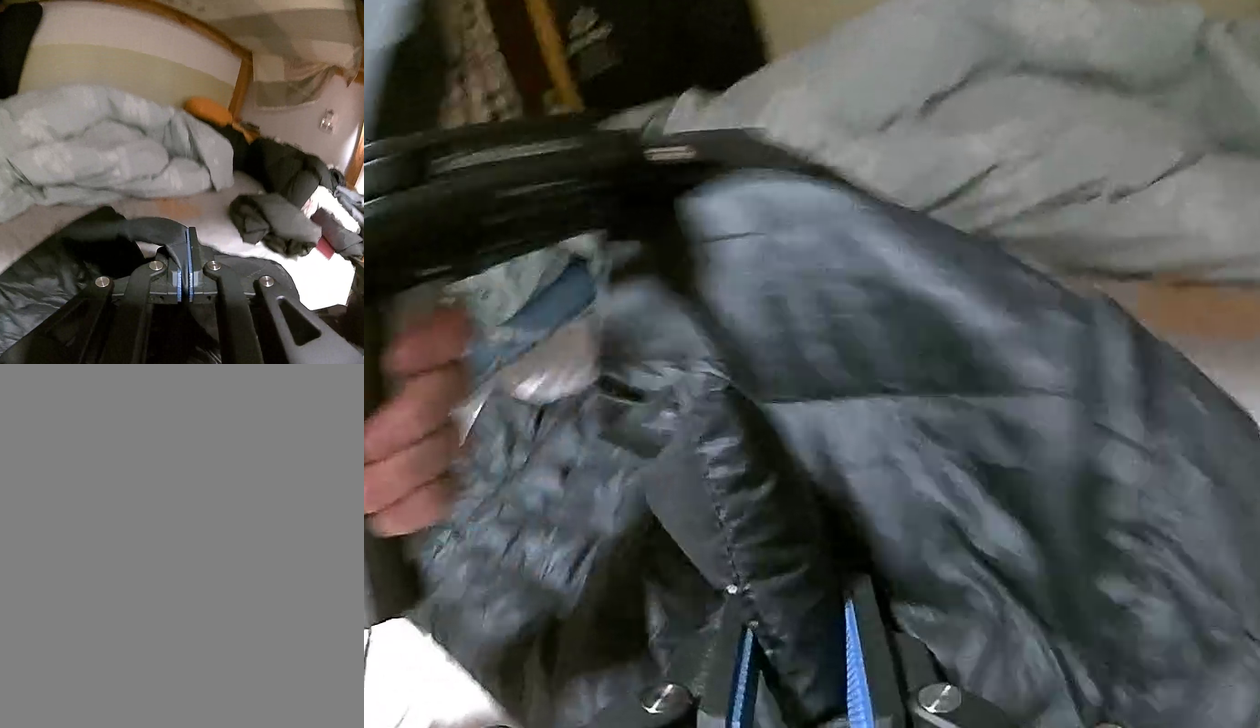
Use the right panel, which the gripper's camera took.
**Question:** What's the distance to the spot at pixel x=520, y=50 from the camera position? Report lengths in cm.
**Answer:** 111.3 centimeters

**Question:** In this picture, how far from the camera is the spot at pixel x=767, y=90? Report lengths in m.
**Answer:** 0.715 meters

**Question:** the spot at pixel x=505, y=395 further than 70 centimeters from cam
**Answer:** no

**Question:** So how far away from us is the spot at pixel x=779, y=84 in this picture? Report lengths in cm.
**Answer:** 69.9 centimeters

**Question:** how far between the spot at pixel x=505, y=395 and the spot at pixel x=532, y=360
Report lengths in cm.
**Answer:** 36.8 centimeters

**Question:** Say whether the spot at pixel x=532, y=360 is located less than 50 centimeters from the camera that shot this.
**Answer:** no

